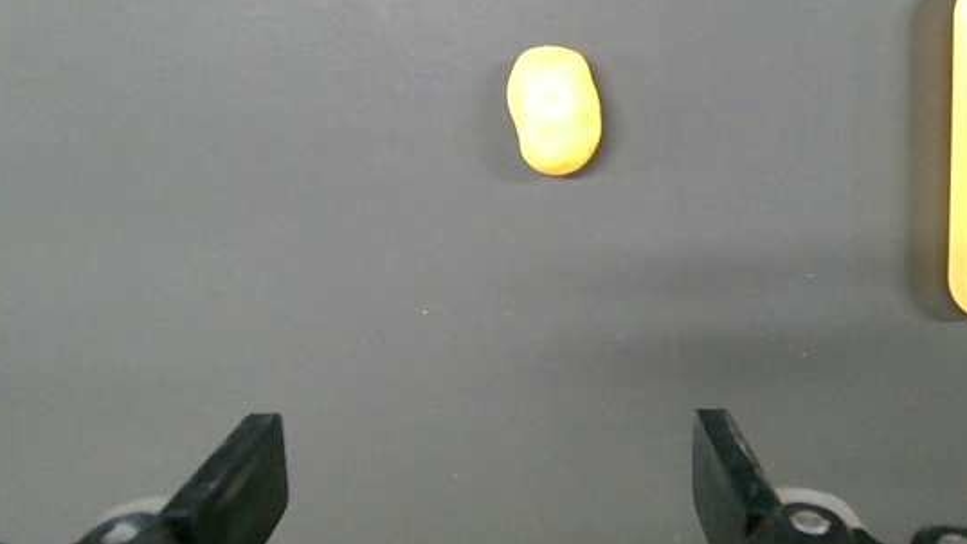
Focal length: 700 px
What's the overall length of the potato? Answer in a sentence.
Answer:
It's about 9.2 cm long.
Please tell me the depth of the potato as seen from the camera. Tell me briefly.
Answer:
Close to 48.3 cm.
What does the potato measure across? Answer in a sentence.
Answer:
It's about 6.4 cm across.
